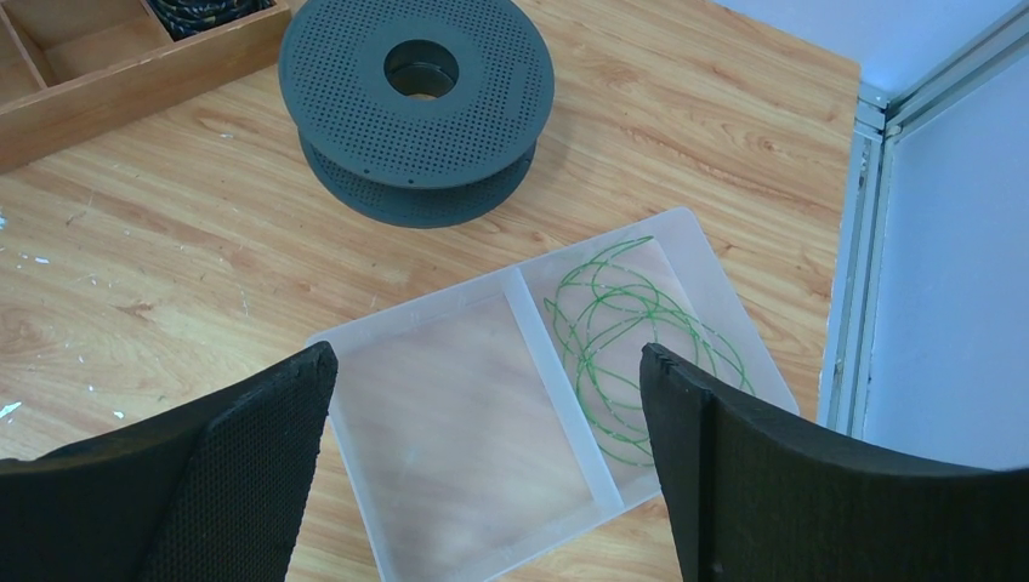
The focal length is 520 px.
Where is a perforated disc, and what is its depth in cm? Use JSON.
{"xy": [402, 206], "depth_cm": 40.5}
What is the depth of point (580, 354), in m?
0.40
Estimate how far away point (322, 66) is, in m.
0.37
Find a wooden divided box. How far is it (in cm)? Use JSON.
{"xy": [104, 35], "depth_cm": 42.2}
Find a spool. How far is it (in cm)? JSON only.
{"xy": [416, 78], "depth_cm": 41.8}
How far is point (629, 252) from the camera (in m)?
0.43
